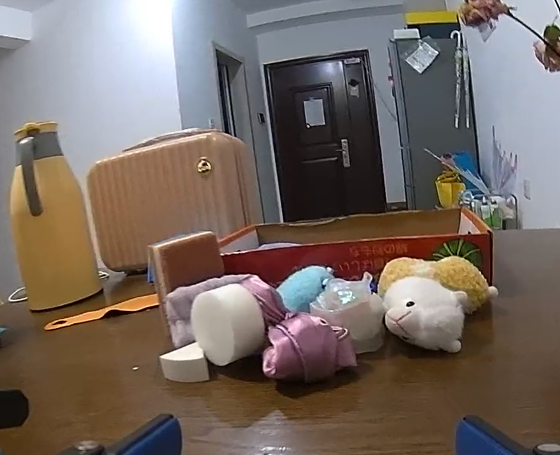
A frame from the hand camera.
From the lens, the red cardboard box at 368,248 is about 44.2 cm away.
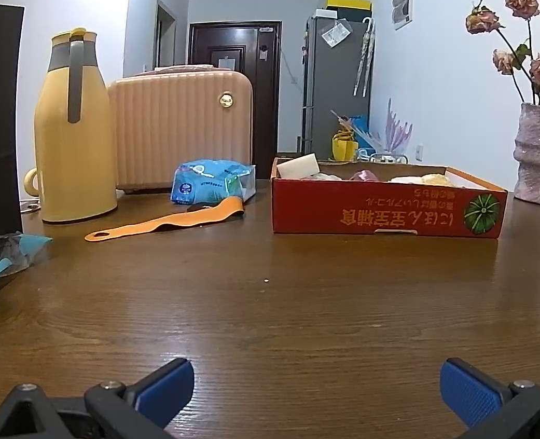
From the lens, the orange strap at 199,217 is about 54.3 cm away.
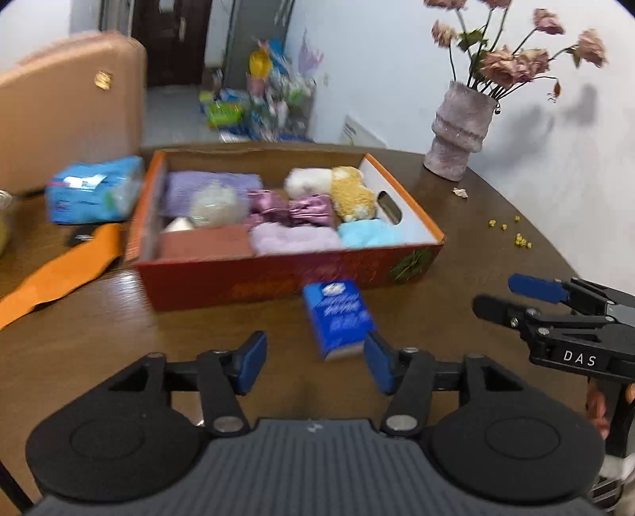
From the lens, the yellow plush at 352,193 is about 38.3 cm away.
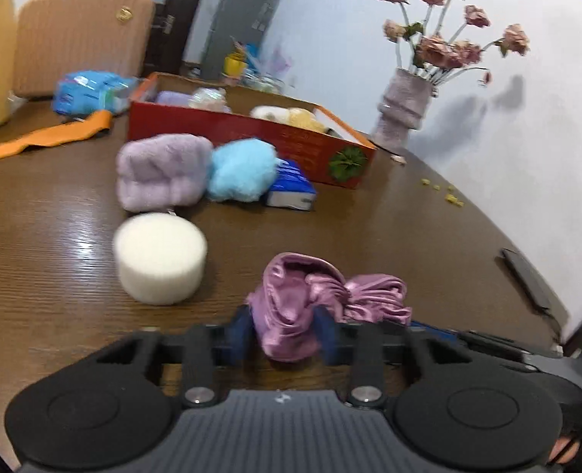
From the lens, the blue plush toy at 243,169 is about 25.8 cm away.
